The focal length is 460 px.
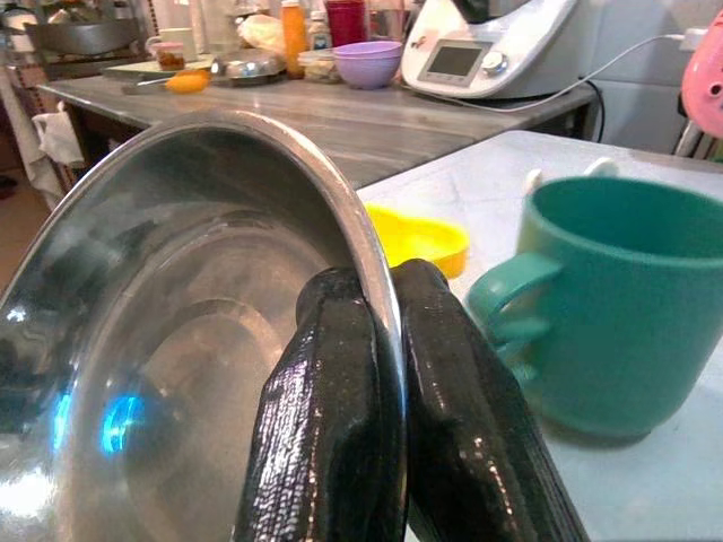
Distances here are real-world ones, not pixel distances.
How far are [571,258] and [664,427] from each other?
0.358 feet

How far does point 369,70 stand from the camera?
0.888 m

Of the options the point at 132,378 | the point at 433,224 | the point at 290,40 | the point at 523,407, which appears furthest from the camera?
the point at 290,40

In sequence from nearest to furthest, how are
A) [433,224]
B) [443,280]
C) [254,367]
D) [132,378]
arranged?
[443,280]
[254,367]
[132,378]
[433,224]

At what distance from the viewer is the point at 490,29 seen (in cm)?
73.9

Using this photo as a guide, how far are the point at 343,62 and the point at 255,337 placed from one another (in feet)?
2.856

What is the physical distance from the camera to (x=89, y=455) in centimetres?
15.3

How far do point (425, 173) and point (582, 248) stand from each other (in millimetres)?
358

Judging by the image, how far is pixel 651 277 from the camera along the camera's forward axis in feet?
0.446

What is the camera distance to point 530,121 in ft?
2.231

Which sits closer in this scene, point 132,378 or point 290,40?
point 132,378

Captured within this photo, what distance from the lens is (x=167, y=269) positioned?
0.535ft

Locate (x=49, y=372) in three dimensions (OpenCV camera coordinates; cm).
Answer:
(-10.8, 3.7, 15.8)

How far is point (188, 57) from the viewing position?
1.160 meters

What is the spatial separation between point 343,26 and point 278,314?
1219 mm

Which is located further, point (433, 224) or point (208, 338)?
point (433, 224)

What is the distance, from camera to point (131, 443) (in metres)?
0.151

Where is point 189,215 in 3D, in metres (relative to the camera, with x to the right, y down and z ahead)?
(-0.058, -0.017, 0.154)

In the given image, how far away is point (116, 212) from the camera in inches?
6.03

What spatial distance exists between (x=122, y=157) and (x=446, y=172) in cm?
39.4

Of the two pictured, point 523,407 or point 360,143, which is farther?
point 360,143

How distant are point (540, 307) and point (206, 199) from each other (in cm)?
11.8

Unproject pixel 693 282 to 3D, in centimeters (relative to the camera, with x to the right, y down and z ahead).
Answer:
(9.8, 0.5, 13.4)
